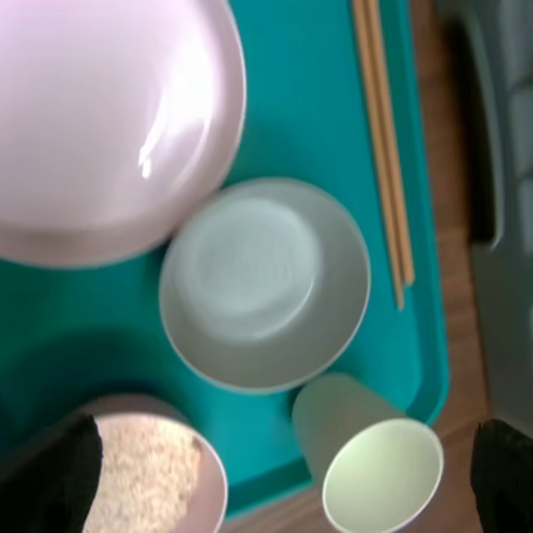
- Which side edge of the image, right or left, would the rice reach if pushed sideways along the longest route out?
- Right
- If you subtract the horizontal image position of the cup from that of the rice, measured from the left edge, is the result positive?
- No
- In the camera image, does the cup fail to be on the gripper's left?
- Yes
